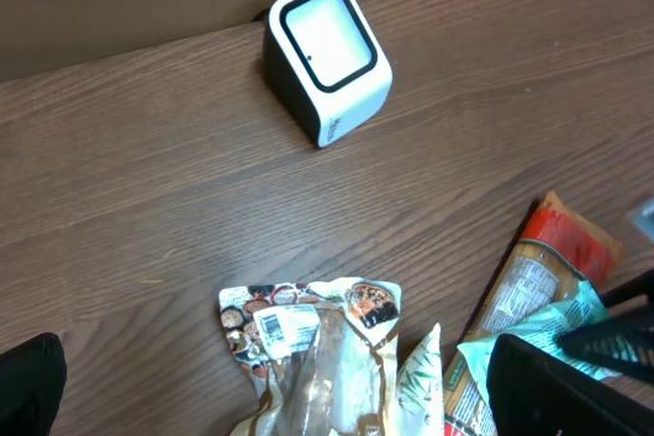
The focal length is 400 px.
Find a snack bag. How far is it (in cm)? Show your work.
Position in the image: (311, 332)
Opposite edges: (235, 356), (395, 356)
Span in the image = 395 − 235 = 160 px
Real span ≈ 13.2 cm
Distance from the camera = focal length × real span / span in the image = 400 × 13.2 / 160 = 33.0 cm
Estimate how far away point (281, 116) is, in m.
0.414
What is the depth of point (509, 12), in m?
0.485
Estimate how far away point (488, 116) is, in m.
0.440
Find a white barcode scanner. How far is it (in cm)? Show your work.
Position in the image: (325, 59)
Opposite edges: (273, 88), (373, 33)
Span in the image = √((373 − 273)² + (88 − 33)²) = 114 px
Real span ≈ 10.5 cm
Distance from the camera = focal length × real span / span in the image = 400 × 10.5 / 114 = 36.8 cm
